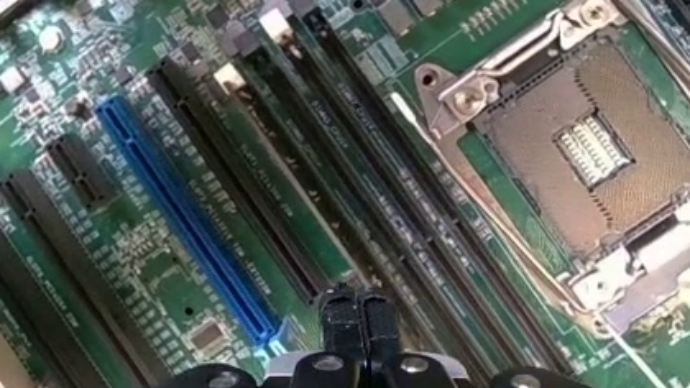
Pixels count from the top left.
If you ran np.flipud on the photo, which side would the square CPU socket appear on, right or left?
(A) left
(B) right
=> B
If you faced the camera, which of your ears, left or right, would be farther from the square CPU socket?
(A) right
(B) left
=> A
